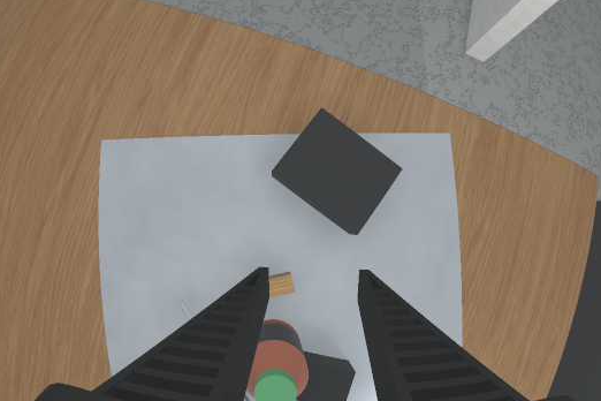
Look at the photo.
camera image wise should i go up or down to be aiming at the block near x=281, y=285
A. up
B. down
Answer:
B
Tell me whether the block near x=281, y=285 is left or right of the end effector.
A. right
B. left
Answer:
B
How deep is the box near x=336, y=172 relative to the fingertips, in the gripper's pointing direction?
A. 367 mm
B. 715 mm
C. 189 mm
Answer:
C
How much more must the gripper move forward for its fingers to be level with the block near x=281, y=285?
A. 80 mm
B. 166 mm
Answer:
B
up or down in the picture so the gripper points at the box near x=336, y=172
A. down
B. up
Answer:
B
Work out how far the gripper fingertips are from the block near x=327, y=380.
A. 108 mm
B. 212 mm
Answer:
B
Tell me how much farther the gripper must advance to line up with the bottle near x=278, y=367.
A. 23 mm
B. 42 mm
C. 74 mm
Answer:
C
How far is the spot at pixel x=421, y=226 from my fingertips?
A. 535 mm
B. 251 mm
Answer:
B
